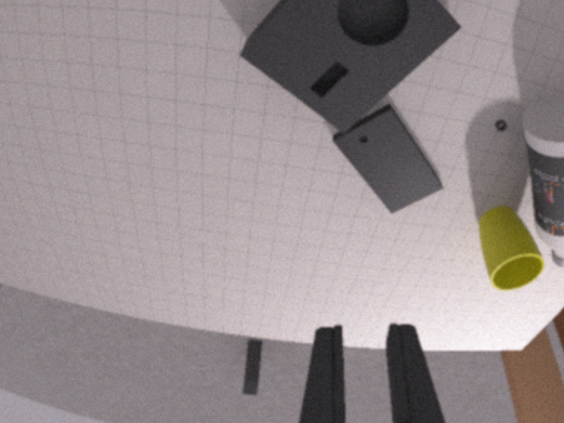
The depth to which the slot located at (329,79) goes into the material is 0.6 in.
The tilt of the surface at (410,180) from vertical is 90 deg.
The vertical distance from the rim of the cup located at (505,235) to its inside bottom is 2.6 in.
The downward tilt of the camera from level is 46 deg.
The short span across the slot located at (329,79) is 0.5 in.
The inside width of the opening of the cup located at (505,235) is 2.0 in.
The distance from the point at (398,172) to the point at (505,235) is 4.8 in.
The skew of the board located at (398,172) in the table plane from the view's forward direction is 42 deg.
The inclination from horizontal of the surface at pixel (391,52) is 0 deg.
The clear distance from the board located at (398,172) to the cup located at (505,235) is 2.6 in.
